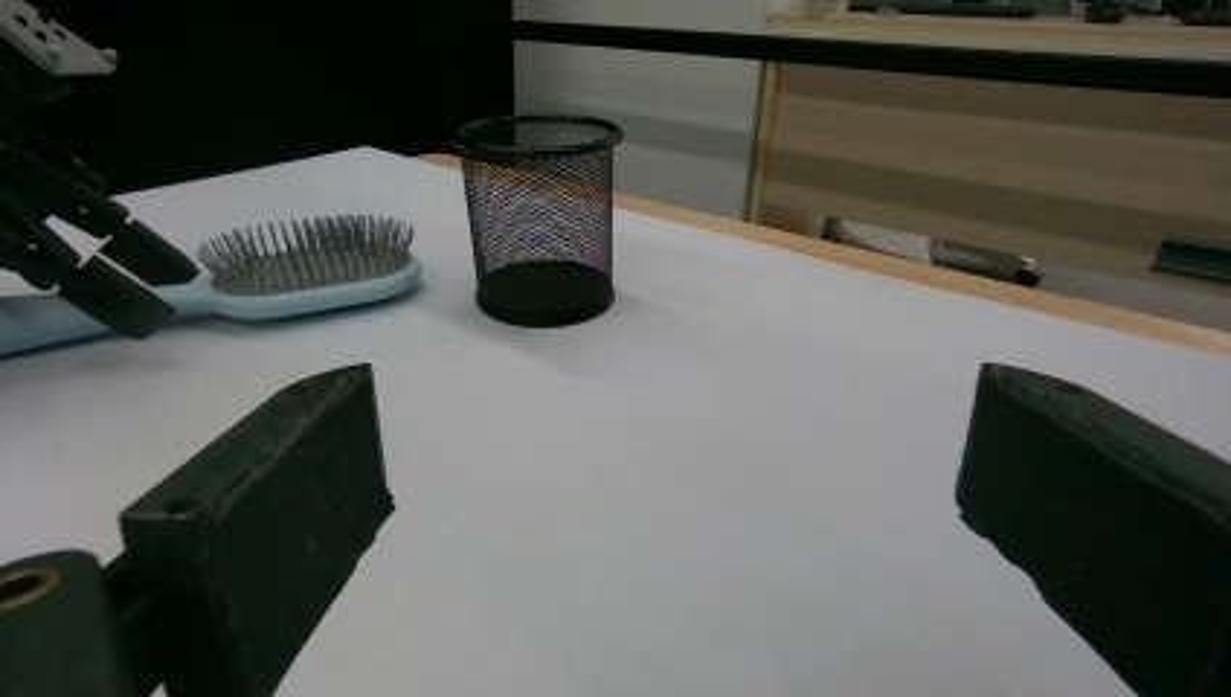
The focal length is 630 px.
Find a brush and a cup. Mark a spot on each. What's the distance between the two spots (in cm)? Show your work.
Brush: at (312, 262), depth: about 36.5 cm
Cup: at (544, 219), depth: about 31.8 cm
Offset in the image plane: about 14.1 cm
Depth offset = 36.5 - 31.8 = 4.7 cm
Total distance = sqrt(offset in the image plane^2 + depth offset^2) = sqrt(14.1^2 + 4.7^2) = 14.9 cm
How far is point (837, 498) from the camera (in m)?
0.235
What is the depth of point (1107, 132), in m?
1.127
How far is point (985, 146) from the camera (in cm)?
125.1
